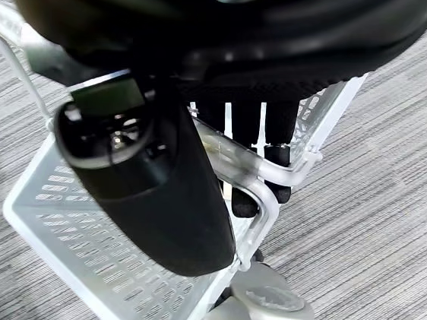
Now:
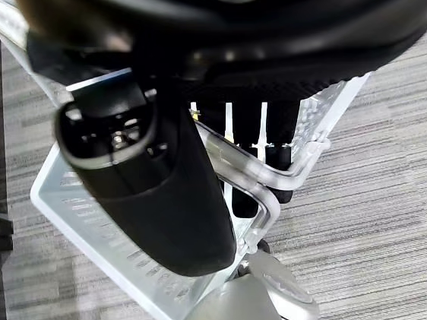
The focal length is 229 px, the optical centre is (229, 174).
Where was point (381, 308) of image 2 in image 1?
[386, 279]
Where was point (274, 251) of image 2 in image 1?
[268, 254]
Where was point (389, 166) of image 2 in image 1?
[351, 139]
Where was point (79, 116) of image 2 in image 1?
on the gripper
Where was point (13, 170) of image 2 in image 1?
out of view
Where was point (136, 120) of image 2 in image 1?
on the gripper
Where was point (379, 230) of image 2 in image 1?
[361, 202]
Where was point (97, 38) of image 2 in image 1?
on the gripper
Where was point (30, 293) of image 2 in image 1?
out of view
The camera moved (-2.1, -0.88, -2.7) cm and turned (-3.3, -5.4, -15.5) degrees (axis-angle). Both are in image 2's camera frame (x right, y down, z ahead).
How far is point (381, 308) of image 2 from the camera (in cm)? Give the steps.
In image 1: (386, 279)
Lens distortion: small
Without the rotation = (386, 279) rotated by (3.3, 5.4, 15.5) degrees = (380, 312)
Disparity in y = 312 - 308 = 4 px, too small to triangulate
Depth ≈ 56.8 cm
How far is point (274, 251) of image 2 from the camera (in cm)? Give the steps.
In image 1: (268, 254)
Lens distortion: small
Without the rotation = (268, 254) rotated by (3.3, 5.4, 15.5) degrees = (268, 251)
Disparity in x = 268 - 274 = -6 px, too small to triangulate
Depth ≈ 61.1 cm
